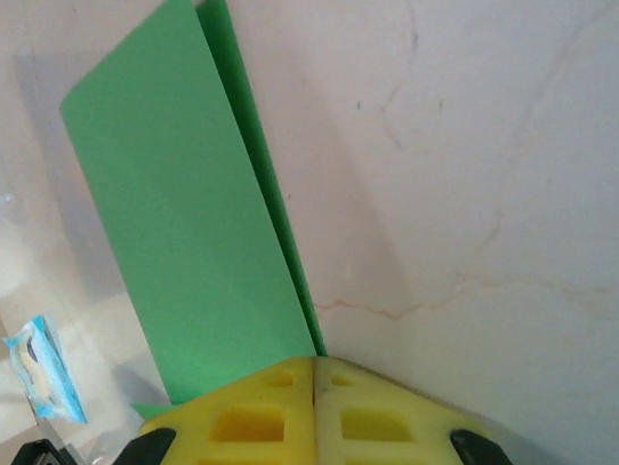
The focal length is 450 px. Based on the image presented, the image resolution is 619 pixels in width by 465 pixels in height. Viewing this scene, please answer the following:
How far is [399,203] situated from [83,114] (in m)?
0.12

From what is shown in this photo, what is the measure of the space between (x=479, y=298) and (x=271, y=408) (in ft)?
0.12

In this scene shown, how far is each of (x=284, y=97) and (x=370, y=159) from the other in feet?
0.07

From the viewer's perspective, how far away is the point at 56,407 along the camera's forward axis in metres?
0.40

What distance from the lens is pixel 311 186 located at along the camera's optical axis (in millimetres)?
81

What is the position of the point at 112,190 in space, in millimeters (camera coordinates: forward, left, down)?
(148, 65, -14)

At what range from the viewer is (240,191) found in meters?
0.09

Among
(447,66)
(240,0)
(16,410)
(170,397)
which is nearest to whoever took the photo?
(447,66)

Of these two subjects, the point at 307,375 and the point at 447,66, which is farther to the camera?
the point at 307,375

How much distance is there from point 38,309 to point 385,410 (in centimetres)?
37.3

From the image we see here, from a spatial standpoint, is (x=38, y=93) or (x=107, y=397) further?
(x=107, y=397)

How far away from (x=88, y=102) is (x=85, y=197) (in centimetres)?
5.3

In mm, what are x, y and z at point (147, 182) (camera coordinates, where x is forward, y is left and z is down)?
(124, 45, -14)

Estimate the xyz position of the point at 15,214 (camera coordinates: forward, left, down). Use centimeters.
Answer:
(31.1, 20.6, -1.3)

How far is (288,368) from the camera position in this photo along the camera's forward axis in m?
0.09

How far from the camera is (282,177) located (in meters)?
0.09

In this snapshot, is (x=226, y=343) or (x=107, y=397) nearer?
(x=226, y=343)

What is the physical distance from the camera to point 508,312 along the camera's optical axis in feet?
0.20

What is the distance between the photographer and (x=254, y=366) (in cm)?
11.3

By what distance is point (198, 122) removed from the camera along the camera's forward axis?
0.314 ft

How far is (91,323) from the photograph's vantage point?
240mm

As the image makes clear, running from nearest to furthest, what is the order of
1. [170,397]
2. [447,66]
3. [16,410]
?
1. [447,66]
2. [170,397]
3. [16,410]

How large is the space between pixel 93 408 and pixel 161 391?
0.17 metres
